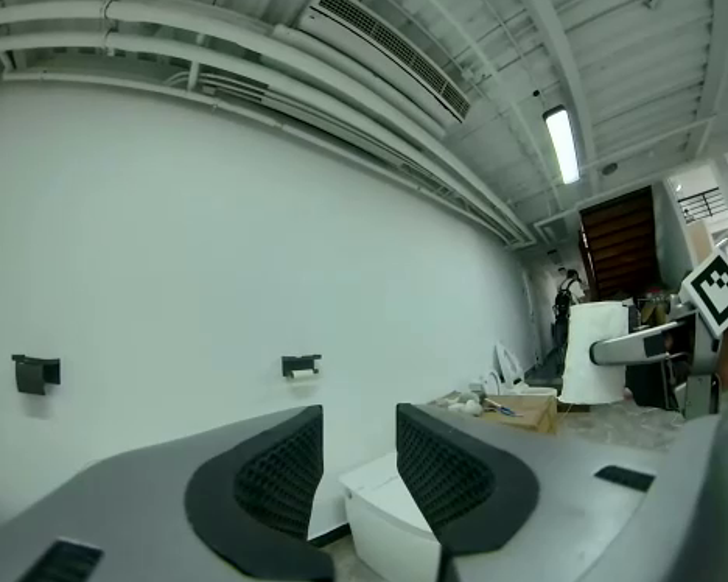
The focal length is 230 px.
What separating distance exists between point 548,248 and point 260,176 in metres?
5.814

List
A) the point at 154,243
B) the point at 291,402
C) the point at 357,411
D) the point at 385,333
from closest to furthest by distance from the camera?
the point at 154,243 < the point at 291,402 < the point at 357,411 < the point at 385,333

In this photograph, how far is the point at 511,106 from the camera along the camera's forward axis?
62.22 inches

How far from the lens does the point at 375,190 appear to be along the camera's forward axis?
183.8cm

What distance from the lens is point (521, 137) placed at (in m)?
1.918

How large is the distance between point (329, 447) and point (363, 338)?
2.195ft

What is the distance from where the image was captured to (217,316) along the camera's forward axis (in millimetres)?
962

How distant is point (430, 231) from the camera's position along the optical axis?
7.320 ft

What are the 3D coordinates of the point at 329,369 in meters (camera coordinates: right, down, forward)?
(-0.194, 0.438, 1.258)

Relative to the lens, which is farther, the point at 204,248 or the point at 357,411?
the point at 357,411

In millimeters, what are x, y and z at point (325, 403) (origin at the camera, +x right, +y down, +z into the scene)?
(-207, 617, 1197)

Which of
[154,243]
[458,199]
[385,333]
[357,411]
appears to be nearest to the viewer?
[154,243]

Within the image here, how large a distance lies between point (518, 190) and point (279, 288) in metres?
3.356

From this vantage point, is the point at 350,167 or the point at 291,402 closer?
the point at 291,402

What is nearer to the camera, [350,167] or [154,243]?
[154,243]

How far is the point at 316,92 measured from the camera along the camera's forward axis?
114.8 centimetres

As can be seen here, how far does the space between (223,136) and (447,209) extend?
2.337m

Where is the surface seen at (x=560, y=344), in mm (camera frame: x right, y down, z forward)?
(2953, 802, 2882)

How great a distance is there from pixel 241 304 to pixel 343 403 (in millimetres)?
777

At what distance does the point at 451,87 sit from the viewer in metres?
1.280

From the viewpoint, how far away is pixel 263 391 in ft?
3.333

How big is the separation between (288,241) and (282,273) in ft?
0.622

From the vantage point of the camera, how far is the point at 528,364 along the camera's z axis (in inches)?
140.67
